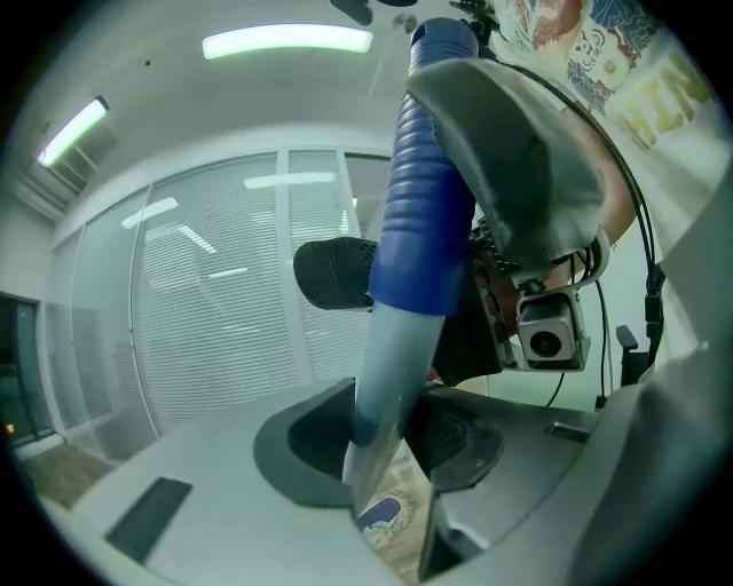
the spot at (367, 176) vs the spot at (261, 288), which is further away
the spot at (367, 176)
the depth at the spot at (253, 169)?
98.8 cm
Depth estimate for the spot at (273, 313), please.
90.8 cm
How much distance separates the camera from the spot at (257, 370)?
82.8 cm
